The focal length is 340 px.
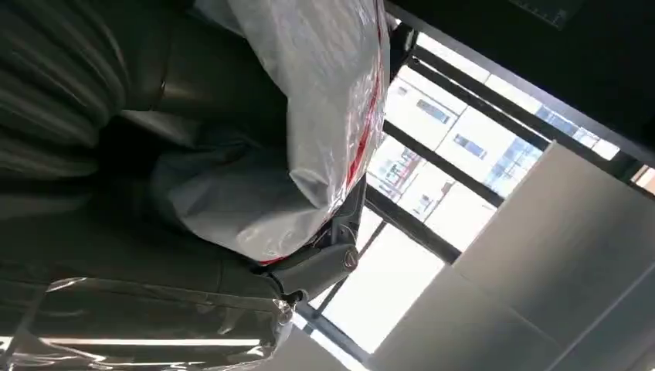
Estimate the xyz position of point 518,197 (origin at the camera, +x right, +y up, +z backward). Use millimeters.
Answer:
(1258, -64, -2194)

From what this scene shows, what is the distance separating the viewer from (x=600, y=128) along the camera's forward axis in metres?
0.303

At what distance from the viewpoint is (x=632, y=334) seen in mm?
2067

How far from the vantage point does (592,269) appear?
6.916 feet

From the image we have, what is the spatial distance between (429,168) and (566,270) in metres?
1.153

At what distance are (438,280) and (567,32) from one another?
7.737ft

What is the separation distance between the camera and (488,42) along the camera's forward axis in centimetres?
31.4

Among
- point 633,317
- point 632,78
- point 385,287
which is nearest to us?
point 632,78

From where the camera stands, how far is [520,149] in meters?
2.462

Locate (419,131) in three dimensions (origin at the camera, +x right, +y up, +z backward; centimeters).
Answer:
(74.5, 45.5, -271.7)

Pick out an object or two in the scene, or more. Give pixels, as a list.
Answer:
- bag (309, 139)

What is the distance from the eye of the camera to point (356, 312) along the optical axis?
2949 mm

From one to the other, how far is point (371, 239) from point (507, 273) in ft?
3.478

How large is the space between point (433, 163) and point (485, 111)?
53.8 centimetres

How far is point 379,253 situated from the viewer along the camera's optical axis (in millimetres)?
2871

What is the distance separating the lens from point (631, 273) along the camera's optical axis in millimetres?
2023

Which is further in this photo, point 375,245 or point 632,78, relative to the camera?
point 375,245

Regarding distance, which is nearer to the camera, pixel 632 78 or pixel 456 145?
pixel 632 78
